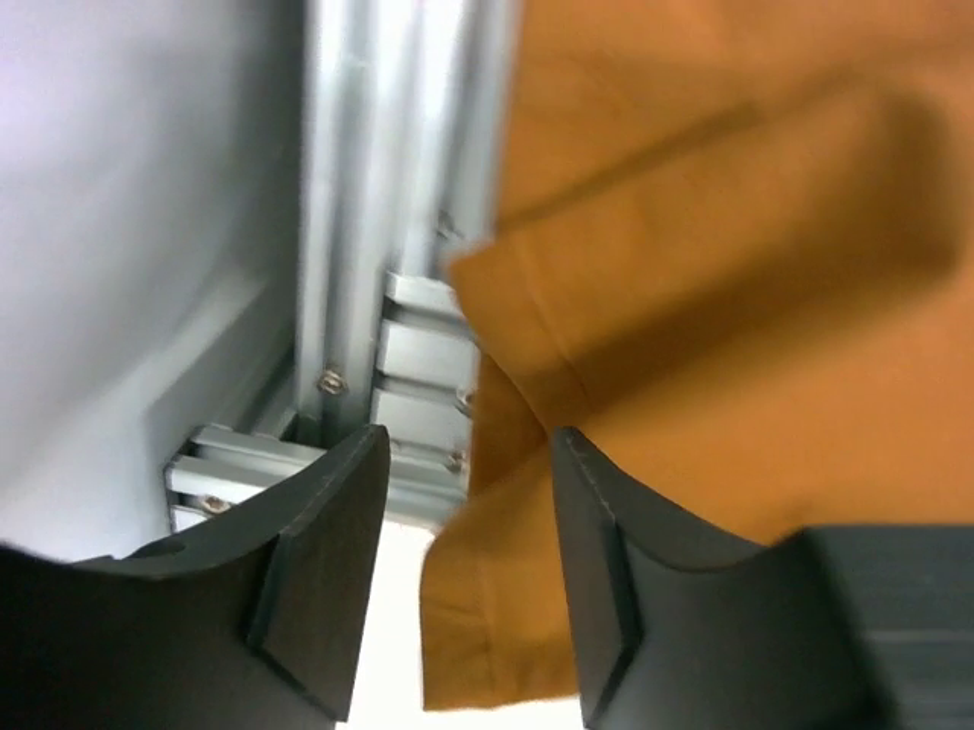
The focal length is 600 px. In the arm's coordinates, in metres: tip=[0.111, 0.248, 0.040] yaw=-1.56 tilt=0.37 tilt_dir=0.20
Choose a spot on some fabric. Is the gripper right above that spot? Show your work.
Fabric: at (722, 285)
Going straight down, the gripper lands at: (472, 375)
Offset right in the image: about 0.064 m
Offset up in the image: about 0.032 m
Image right, in the arm's axes = (cos(yaw), sin(yaw)) = (cos(-1.56), sin(-1.56)) = (0.011, -1.000)
Image up, in the arm's axes = (-sin(yaw), cos(yaw)) = (1.000, 0.011)
Move = offset right * image right + offset up * image up = 0.064 * (0.011, -1.000) + 0.032 * (1.000, 0.011) = (0.033, -0.064) m
New position = tip + move = (0.111, 0.248) + (0.033, -0.064) = (0.144, 0.184) m
Distance to move = sqrt(0.033^2 + (-0.064)^2) = 0.072 m
Lined up (within 0.02 m)? 0.072 >= 0.02, so no
